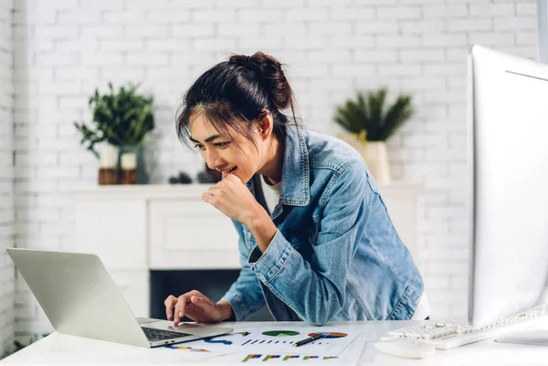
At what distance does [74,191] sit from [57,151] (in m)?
0.47

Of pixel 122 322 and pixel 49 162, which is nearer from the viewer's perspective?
pixel 122 322

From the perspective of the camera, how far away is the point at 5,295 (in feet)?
11.9

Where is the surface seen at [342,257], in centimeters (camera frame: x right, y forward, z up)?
(15, 136, -16)

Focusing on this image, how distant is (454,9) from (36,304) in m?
3.01

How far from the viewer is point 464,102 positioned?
361cm

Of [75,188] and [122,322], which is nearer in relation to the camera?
[122,322]

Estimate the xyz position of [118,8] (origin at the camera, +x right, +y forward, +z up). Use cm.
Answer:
(-92, 370, 103)

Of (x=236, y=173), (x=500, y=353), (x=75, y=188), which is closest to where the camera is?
(x=500, y=353)

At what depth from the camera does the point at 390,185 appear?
10.7 ft

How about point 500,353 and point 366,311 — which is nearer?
point 500,353

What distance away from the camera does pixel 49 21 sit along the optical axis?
372cm

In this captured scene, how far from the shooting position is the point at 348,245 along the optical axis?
4.47 ft

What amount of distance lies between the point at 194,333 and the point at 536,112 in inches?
30.0

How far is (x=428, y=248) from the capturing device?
3.63m

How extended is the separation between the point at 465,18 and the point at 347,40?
69 centimetres

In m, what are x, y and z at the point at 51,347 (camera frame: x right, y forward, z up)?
(-0.42, 1.17, -0.31)

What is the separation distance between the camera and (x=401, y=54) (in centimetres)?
364

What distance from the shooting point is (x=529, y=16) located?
3607mm

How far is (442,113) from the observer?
3627mm

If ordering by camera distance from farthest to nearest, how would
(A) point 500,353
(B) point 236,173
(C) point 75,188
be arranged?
1. (C) point 75,188
2. (B) point 236,173
3. (A) point 500,353

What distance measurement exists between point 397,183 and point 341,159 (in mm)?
1907

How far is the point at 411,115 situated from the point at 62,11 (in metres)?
2.13
